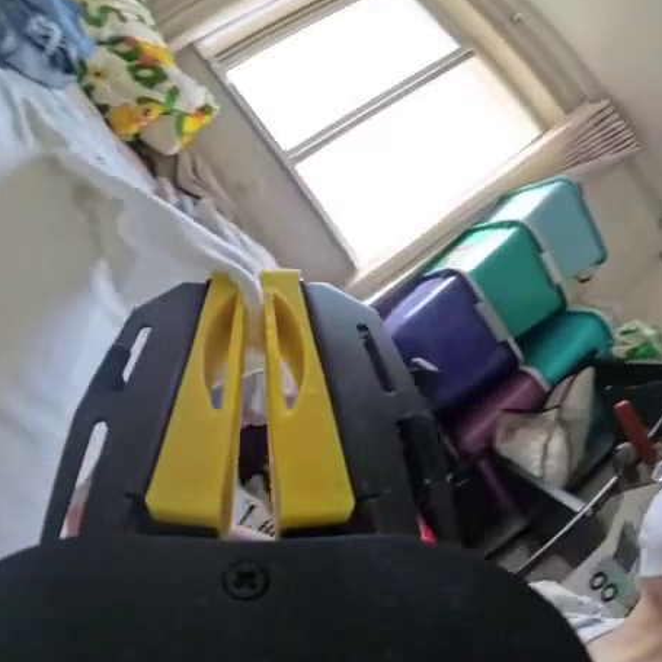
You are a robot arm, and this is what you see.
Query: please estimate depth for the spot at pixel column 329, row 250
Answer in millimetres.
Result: 1814 millimetres
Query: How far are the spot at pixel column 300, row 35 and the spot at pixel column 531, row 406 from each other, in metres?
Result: 2.163 metres
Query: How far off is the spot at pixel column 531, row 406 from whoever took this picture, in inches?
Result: 47.5 inches
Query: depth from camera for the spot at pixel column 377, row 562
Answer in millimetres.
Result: 55 millimetres
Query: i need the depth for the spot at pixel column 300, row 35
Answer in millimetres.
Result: 1917 millimetres
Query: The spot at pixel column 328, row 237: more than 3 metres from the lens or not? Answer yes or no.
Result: No
